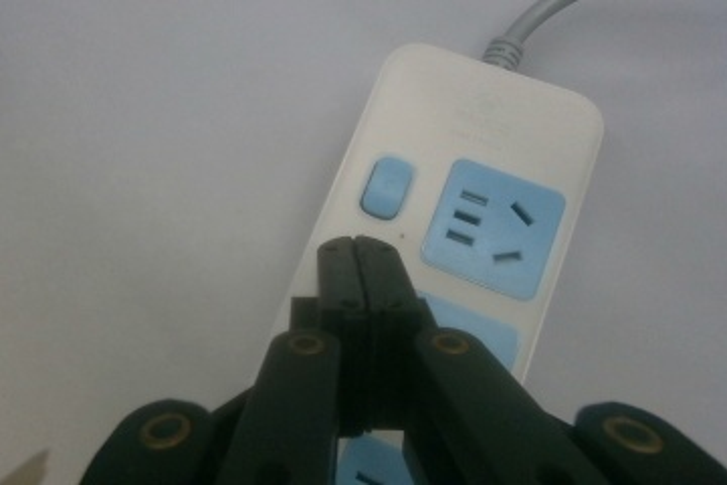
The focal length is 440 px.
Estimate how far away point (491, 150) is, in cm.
13.3
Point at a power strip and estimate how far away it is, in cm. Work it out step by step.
Position in the image: (451, 122)
Opposite edges: (333, 183), (562, 258)
Size in pixels = sqrt((562 - 333)^2 + (258 - 183)^2) = 241 px
True size: about 7.0 cm
Distance = focal length * true size / size in pixels = 440 * 7.0 / 241 = 12.8 cm
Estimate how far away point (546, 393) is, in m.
0.15
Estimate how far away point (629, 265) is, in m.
0.15
